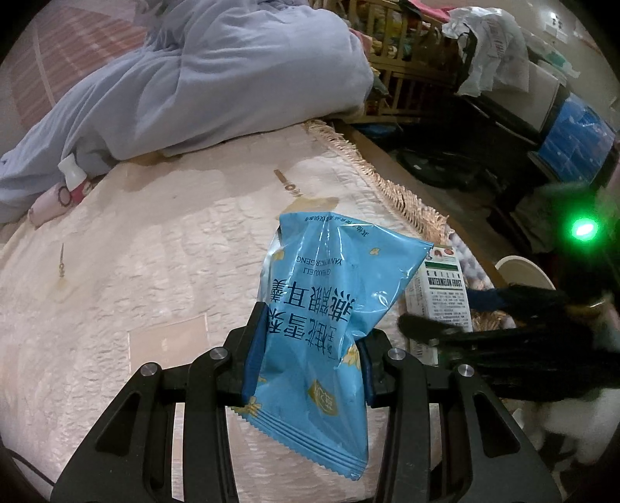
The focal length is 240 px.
(1) How far away does the blue snack wrapper sit from the point where this was shot? If it isn't there, say "n/a".
Solution: 89 millimetres.
(2) How far away from the viewer does the box at (442, 294) sit? If it isn't there, say "n/a".
Solution: 168 millimetres.
